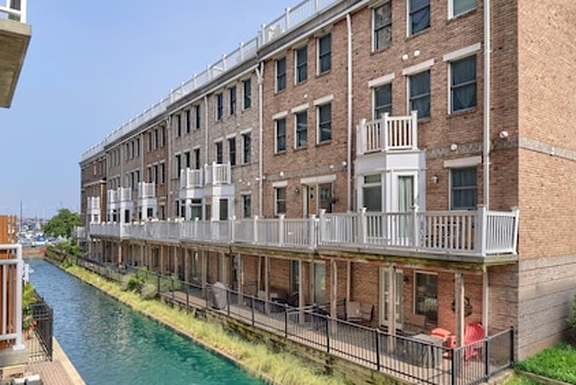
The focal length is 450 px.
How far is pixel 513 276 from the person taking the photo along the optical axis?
1277cm

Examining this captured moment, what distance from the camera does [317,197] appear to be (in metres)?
19.5

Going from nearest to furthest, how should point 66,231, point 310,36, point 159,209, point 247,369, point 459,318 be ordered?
point 459,318
point 247,369
point 310,36
point 159,209
point 66,231

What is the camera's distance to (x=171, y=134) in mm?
32575

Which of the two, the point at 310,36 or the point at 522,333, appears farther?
the point at 310,36

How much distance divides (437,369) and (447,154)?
6.64m

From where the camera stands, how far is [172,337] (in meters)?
18.7

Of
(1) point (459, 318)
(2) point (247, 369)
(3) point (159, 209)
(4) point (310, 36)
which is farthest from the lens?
(3) point (159, 209)

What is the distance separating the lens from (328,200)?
1900cm

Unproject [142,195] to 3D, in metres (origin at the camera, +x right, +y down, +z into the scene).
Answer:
(-11.88, 0.30, 35.45)

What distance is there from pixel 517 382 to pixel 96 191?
160ft

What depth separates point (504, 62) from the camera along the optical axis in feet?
44.8

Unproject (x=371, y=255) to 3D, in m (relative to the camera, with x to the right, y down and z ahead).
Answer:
(2.56, 2.00, 14.10)

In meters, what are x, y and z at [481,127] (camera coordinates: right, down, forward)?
(5.62, -1.86, 14.00)

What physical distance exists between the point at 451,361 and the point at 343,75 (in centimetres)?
1144

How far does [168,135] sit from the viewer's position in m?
33.0

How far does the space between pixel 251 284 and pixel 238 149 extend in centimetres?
743

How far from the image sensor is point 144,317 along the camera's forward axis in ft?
73.7

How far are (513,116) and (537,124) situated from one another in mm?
1106

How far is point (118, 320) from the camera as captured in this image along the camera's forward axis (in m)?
22.1

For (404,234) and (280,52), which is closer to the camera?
(404,234)

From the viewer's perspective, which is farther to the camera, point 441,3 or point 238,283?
point 238,283

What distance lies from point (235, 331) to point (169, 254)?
15.9 metres
